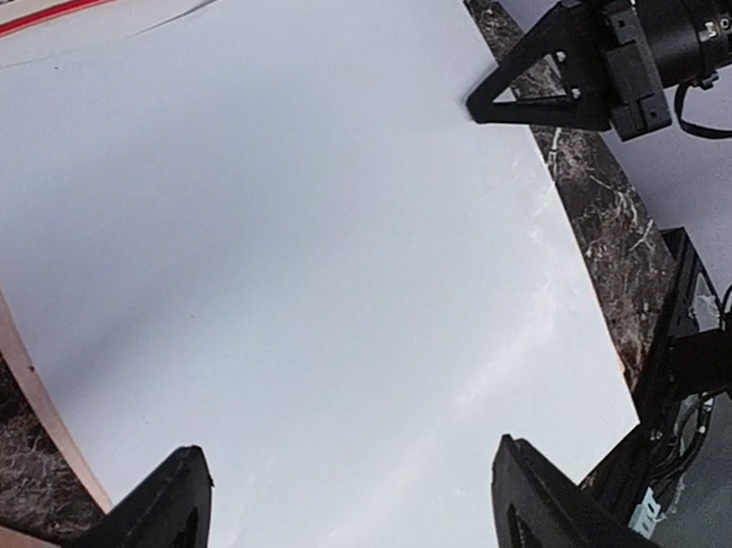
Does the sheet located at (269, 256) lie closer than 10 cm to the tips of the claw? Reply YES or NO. NO
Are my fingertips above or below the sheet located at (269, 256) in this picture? below
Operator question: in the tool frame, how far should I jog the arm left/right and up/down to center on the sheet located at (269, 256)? left by 4.0 cm; down by 2.7 cm
